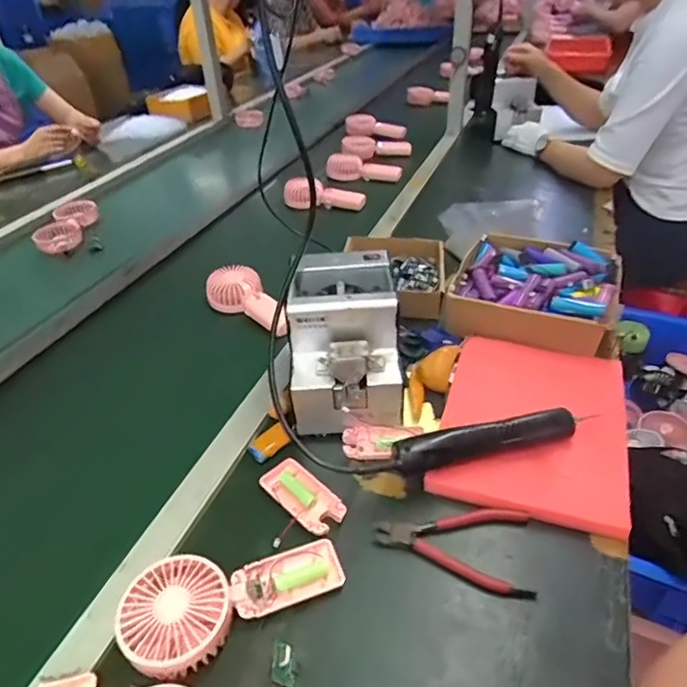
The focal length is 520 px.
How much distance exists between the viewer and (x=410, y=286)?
80.1 cm

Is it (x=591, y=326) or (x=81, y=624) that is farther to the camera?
(x=591, y=326)

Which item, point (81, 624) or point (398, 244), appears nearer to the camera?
point (81, 624)

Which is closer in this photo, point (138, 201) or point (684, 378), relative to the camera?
point (684, 378)

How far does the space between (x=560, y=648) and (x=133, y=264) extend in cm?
87.7

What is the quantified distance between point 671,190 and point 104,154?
4.760 ft

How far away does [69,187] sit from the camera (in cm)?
128.5

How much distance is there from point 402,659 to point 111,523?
47.8 centimetres

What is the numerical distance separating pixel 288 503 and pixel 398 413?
15.5cm

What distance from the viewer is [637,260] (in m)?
1.158

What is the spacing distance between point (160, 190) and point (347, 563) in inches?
55.67

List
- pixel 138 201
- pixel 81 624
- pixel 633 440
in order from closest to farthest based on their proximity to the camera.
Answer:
pixel 81 624
pixel 633 440
pixel 138 201

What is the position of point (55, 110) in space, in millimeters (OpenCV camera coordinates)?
(-833, -674, 1509)

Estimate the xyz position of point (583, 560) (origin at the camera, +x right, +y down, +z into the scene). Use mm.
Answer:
(220, 199, 478)

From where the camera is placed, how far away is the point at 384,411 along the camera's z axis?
58.4 cm

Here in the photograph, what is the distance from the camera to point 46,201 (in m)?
1.256

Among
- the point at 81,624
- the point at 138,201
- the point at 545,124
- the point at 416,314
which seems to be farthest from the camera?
the point at 138,201

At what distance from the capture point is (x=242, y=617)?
17.17 inches

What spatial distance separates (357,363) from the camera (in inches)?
22.25

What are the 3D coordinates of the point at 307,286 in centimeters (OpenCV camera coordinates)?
(-4.4, -6.9, 63.8)

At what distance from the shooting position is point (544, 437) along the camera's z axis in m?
0.550

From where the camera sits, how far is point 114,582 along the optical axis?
47.7 centimetres

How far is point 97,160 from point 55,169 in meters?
0.242
